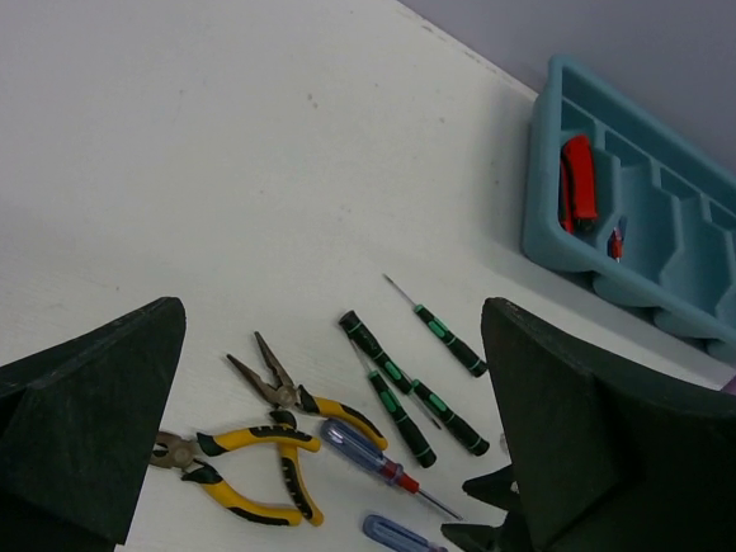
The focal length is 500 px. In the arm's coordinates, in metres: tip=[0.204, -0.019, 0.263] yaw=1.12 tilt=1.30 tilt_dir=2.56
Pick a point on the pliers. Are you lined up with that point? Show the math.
Pliers: pixel (174, 451)
Spot straight below the gripper: (187, 399)
Error right in the image ~ -0.006 m
Error up in the image ~ -0.038 m
Image right, in the arm's axes = (cos(yaw), sin(yaw)) = (cos(1.12), sin(1.12)) = (0.436, 0.900)
Image up, in the arm's axes = (-sin(yaw), cos(yaw)) = (-0.900, 0.436)
Move = error right * image right + error up * image up = -0.006 * (0.436, 0.900) + (-0.038) * (-0.900, 0.436) = (0.032, -0.022) m
New position = tip + move = (0.204, -0.019) + (0.032, -0.022) = (0.236, -0.041) m
Distance to move = sqrt(0.032**2 + (-0.022)**2) = 0.039 m
Lined up (within 0.02 m)? 0.039 >= 0.02, so no
